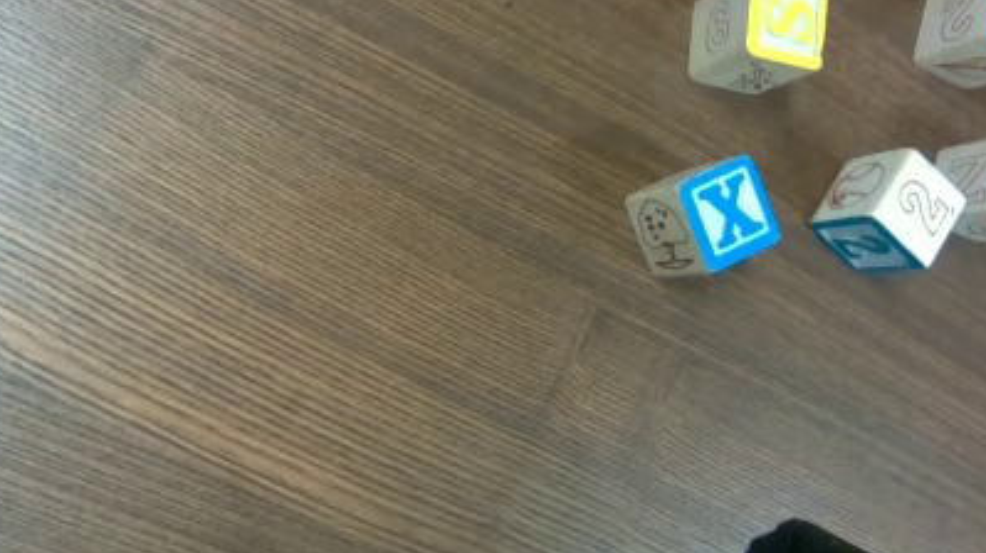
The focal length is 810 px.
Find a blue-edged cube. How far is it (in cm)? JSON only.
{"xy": [705, 220], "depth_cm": 24.6}
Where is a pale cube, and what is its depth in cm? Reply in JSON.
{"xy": [759, 20], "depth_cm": 25.7}
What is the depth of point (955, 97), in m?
0.315
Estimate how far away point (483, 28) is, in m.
0.266
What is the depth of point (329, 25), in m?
0.253
